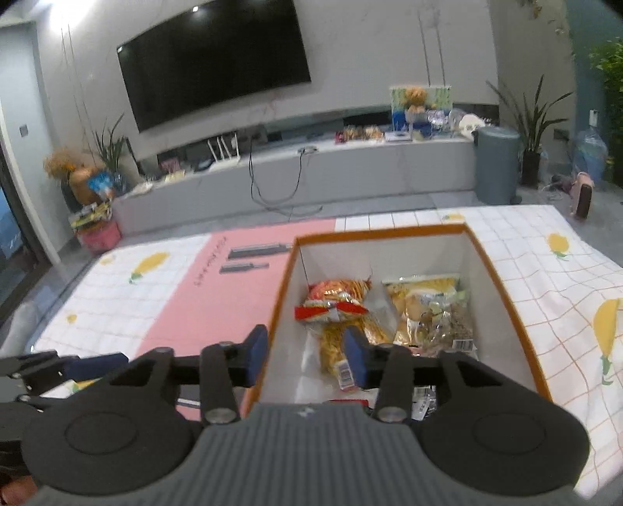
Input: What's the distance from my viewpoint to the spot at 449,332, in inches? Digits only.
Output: 11.1
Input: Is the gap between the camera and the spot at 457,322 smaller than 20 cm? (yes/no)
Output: No
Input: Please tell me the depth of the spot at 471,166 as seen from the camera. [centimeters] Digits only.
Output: 137.3
